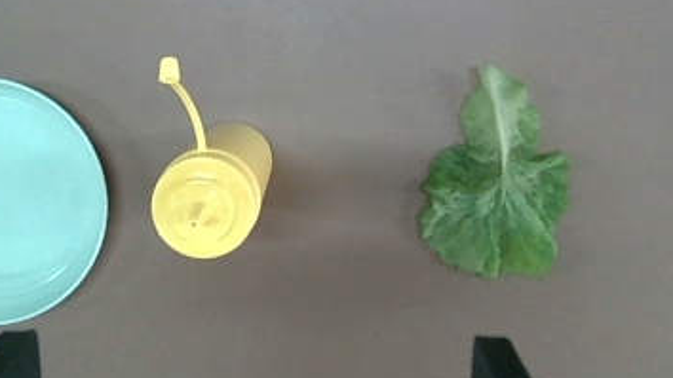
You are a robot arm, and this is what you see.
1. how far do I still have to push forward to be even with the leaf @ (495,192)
40.8 centimetres from the fingertips.
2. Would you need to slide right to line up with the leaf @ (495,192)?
Yes
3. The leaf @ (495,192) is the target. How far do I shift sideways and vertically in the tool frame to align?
Go 15.9 centimetres right and 7.1 centimetres down.
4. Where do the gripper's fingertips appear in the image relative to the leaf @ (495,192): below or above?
In the image, the gripper's fingertips are below the leaf @ (495,192).
